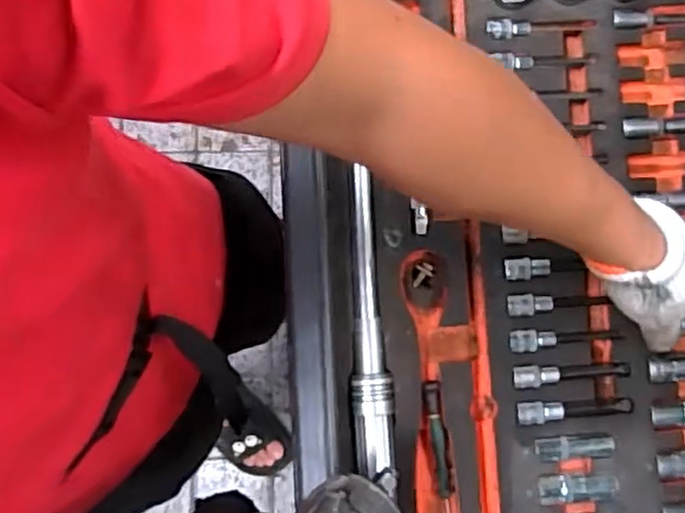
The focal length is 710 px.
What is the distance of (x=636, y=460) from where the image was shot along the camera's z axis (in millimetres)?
558

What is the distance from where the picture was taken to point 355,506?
0.460 meters

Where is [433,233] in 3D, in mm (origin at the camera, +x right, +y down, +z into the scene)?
(80, -20, 600)

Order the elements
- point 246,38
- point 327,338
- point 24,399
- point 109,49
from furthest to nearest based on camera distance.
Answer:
point 327,338 > point 24,399 > point 246,38 > point 109,49

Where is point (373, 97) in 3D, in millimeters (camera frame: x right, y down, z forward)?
(16, -75, 332)

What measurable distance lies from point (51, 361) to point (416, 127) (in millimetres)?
209

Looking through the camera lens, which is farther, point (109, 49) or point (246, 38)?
point (246, 38)

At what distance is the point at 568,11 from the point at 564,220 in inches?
11.04

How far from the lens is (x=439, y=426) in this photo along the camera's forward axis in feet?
1.904

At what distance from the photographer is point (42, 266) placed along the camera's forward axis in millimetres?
308

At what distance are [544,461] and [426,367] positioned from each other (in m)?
0.124

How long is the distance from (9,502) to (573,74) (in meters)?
0.528

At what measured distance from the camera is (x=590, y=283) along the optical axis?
1.945ft

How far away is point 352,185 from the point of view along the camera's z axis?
583 mm

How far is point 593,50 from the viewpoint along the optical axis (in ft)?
2.023

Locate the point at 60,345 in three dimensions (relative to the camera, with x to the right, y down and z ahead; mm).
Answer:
(-133, 42, 364)

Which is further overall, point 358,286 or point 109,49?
point 358,286

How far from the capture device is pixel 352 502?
46.1cm

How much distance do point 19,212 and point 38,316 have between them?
0.227ft

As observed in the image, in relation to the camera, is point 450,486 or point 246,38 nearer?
point 246,38

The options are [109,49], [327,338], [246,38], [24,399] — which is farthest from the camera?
[327,338]

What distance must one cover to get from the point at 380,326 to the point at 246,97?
1.080ft

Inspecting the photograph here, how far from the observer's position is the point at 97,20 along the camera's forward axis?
0.741 ft
